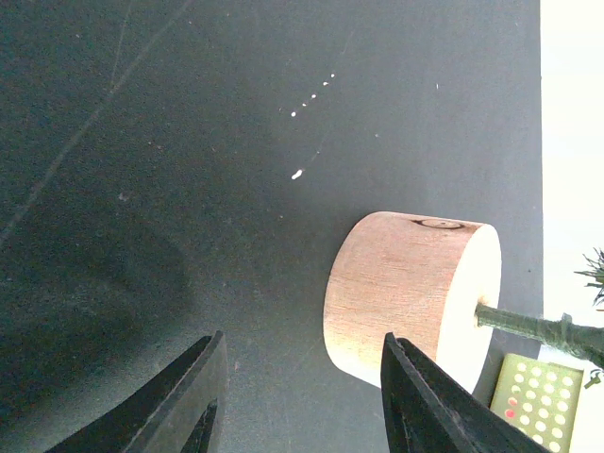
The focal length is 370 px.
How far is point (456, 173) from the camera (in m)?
0.256
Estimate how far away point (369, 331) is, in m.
0.142
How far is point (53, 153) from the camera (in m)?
0.075
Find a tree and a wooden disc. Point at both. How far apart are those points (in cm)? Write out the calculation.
Tree: pixel (581, 342), depth: about 13.0 cm
Wooden disc: pixel (411, 276), depth: about 13.7 cm
Gap across the image: about 6.3 cm
Depth gap = 13.7 - 13.0 = 0.7 cm
Straight-line distance = sqrt(gap across the image^2 + depth gap^2) = sqrt(6.3^2 + 0.7^2) = 6.3 cm
